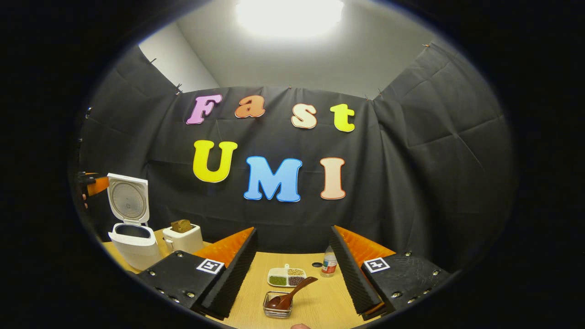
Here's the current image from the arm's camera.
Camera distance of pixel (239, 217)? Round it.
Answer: 0.82 metres.
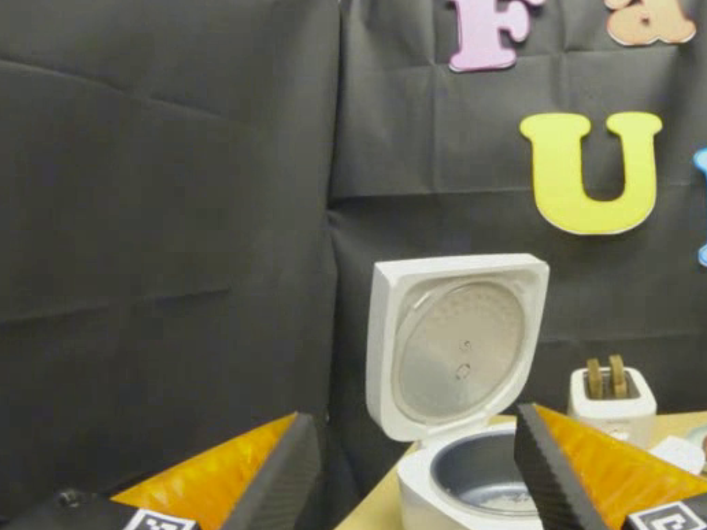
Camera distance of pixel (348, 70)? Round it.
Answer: 1.23 metres.
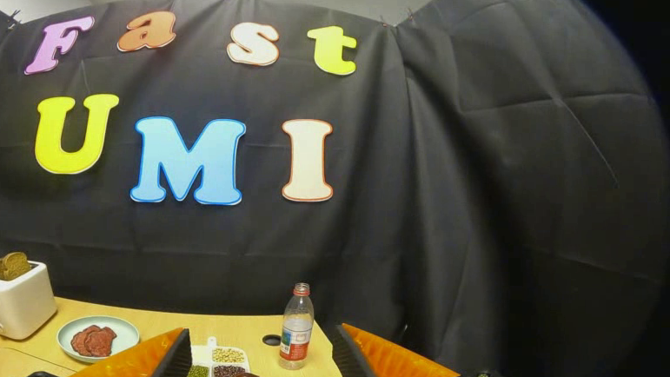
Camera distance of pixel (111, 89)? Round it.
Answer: 0.65 metres.
